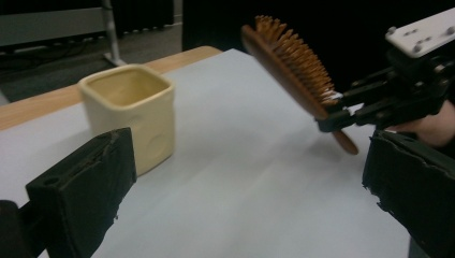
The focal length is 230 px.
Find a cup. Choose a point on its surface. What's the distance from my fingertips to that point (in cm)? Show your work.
Where the fingertips would meet: at (247, 144), depth ≈ 11.4 cm
Cup: at (127, 92), depth ≈ 30.3 cm
Forward = object depth − fingertip depth = 30.3 − 11.4 = 18.9 cm
Right of the fingertips ≈ -14.0 cm
Down from the fingertips ≈ -5.5 cm
Total distance = √(forward² + right² + down²) = √(18.9² + (-14.0)² + (-5.5)²) = 24.2 cm
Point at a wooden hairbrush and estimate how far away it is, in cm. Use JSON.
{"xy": [284, 56], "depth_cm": 23.4}
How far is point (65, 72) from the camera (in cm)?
158.9
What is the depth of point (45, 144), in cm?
31.8
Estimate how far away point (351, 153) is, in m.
0.33
